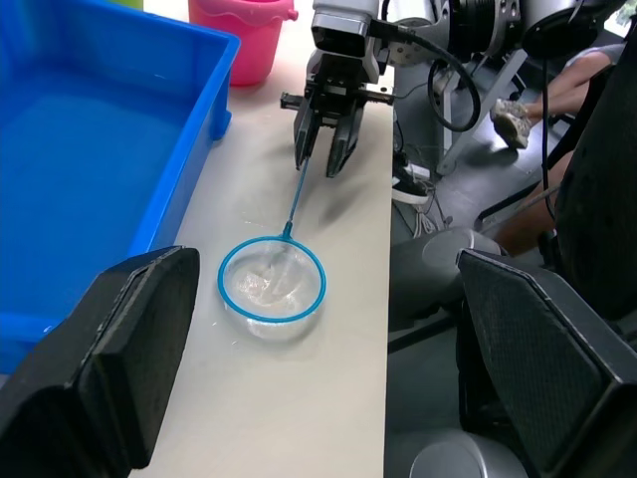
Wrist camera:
What's the depth to the point at (497, 373)? In centimetres, please. Format: JSON
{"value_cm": 8.2}
From the camera's point of view, how much farther is the point at (224, 81) than the point at (348, 24)? In centimetres, please. Format: JSON
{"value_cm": 4.5}
depth from camera for the point at (370, 50)
In centimetres, please. Format: JSON
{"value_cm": 31.3}
